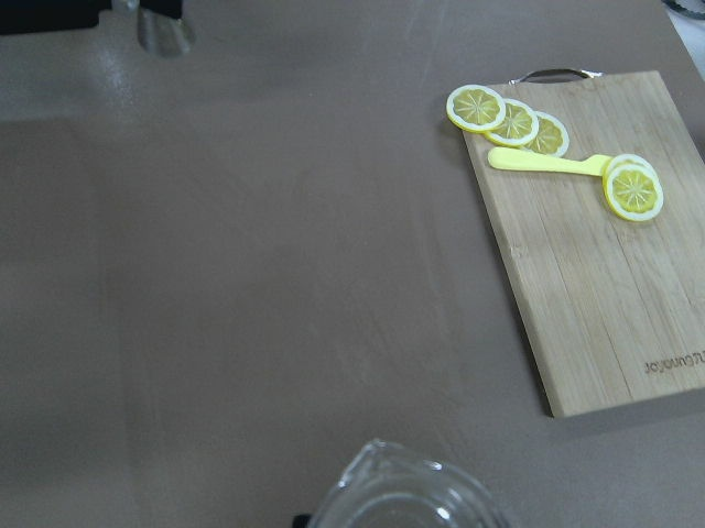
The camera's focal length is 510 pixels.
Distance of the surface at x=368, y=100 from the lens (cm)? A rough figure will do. 52 centimetres
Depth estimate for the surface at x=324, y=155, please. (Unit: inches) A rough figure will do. 19 inches
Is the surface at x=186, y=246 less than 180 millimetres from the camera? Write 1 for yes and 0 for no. 0
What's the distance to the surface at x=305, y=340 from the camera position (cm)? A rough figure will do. 42 centimetres
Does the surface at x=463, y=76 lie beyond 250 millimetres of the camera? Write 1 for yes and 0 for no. 1
